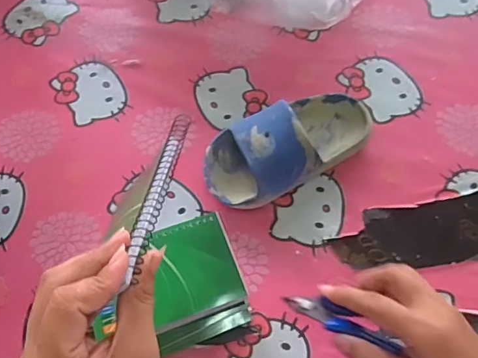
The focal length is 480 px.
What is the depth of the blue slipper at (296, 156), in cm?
46.7
